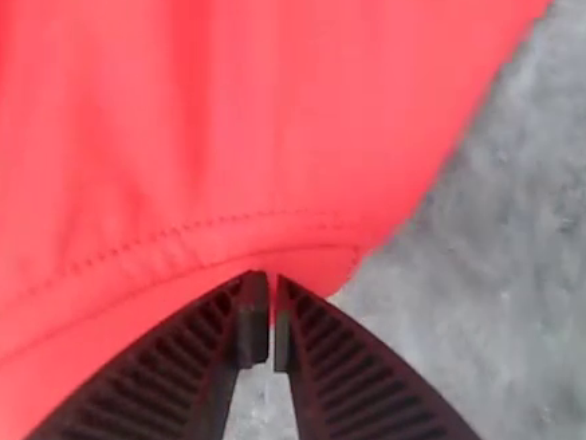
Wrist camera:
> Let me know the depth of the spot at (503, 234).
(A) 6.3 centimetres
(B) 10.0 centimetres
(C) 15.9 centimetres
(C) 15.9 centimetres
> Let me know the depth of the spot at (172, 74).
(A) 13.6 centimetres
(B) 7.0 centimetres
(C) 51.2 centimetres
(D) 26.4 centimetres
(A) 13.6 centimetres
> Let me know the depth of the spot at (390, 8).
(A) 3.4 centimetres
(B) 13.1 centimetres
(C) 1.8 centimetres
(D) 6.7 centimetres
(B) 13.1 centimetres
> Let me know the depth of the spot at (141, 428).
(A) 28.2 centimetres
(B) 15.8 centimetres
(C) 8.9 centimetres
(C) 8.9 centimetres
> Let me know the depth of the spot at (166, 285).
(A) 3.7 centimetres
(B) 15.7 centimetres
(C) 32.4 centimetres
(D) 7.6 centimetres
(B) 15.7 centimetres
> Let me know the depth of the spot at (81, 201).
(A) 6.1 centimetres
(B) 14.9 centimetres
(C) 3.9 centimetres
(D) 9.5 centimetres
(B) 14.9 centimetres
